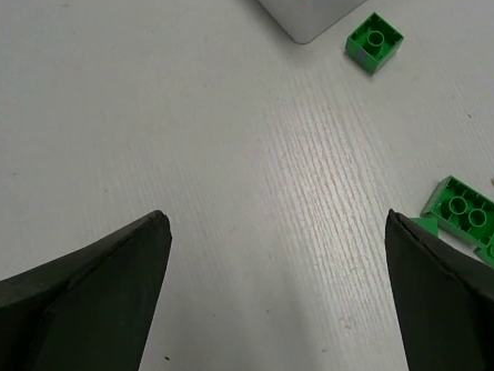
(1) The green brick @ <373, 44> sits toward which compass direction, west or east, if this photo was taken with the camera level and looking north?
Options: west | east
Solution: east
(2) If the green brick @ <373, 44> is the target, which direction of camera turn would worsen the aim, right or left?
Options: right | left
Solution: left
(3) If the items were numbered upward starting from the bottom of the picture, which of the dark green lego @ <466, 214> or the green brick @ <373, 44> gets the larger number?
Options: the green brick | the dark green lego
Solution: the green brick
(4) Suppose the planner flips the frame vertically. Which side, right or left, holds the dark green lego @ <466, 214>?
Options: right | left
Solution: right
